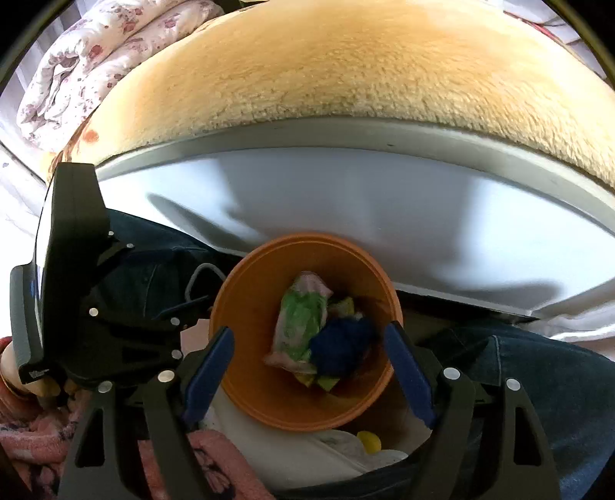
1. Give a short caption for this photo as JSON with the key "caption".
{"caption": "A gripper above a round orange-brown container holding crumpled items, beside a fuzzy tan cover"}
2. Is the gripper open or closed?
It's open.
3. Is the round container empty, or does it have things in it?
It has a few crumpled items at the bottom.
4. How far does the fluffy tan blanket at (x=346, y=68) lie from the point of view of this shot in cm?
7.1 cm.
